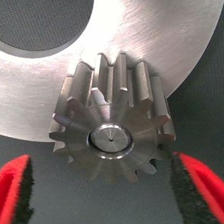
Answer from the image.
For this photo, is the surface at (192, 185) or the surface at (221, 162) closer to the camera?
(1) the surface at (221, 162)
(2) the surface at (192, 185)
2
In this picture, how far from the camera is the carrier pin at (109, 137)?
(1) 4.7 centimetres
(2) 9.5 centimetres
2
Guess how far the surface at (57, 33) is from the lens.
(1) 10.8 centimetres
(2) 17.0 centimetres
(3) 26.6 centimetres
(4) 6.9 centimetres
1
